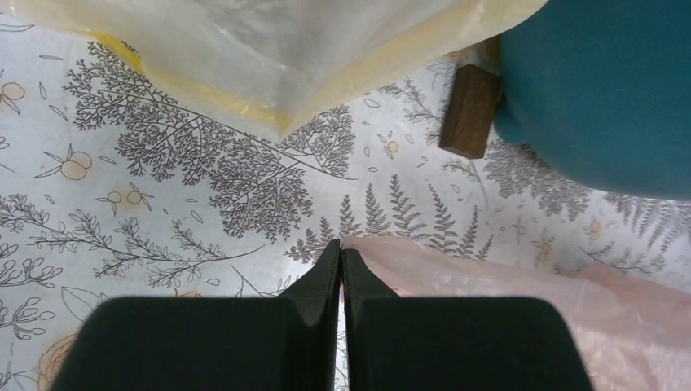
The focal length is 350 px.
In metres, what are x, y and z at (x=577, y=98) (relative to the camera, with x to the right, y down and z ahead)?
(0.127, -0.056, 0.191)

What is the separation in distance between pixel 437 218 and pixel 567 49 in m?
0.127

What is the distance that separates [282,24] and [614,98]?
0.603 ft

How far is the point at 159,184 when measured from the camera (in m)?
0.190

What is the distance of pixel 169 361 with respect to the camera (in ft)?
0.101

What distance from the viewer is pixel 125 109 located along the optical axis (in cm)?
18.3

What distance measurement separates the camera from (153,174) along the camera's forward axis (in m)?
0.189

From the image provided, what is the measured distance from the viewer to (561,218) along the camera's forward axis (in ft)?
0.964

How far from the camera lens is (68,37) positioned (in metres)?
0.174

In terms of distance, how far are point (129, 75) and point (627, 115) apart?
0.256 meters

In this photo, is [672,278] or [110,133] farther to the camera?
[672,278]

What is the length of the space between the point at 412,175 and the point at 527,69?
0.096 meters

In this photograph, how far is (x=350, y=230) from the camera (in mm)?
230

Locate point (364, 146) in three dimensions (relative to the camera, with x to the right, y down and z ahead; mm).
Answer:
(11, -35, 230)

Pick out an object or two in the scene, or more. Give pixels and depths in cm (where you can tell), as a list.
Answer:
- pink film [521,293]
- small brown wooden block [471,110]: 24.0 cm

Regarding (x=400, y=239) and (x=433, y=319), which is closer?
(x=433, y=319)

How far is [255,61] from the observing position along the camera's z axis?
0.198 meters

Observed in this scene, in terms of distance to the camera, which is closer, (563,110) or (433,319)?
(433,319)
